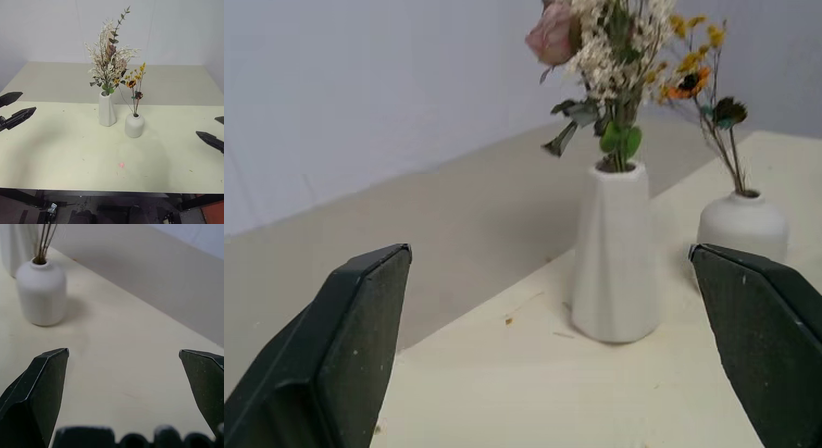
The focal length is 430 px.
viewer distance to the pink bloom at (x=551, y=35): 30.3 cm
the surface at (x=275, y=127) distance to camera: 59.0 cm
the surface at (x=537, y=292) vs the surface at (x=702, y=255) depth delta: 33.3 cm
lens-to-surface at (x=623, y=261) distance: 32.9 cm
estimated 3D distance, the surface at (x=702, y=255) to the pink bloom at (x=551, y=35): 24.8 cm
